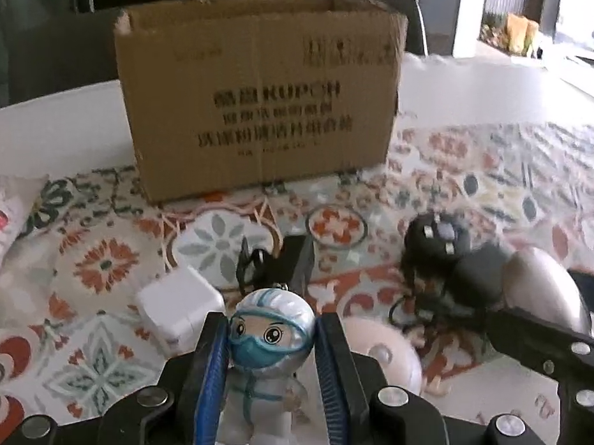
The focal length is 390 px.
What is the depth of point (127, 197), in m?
0.35
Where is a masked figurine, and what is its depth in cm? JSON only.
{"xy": [274, 322], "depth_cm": 10.7}
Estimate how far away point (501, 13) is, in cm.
225.1
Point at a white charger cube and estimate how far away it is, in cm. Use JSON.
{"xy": [174, 305], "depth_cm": 22.3}
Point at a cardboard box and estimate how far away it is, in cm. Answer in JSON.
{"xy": [249, 90], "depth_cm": 28.7}
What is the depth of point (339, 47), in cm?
28.1
